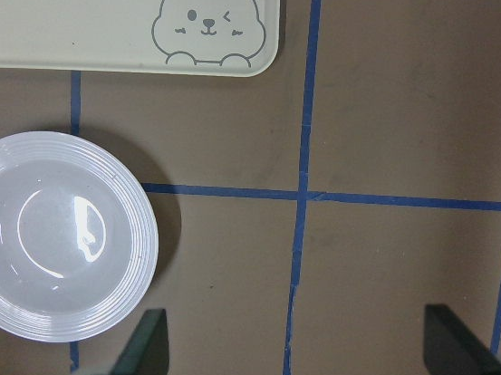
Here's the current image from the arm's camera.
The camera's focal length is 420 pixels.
Measured against the claw, the round white plate @ (63, 227) lies left.
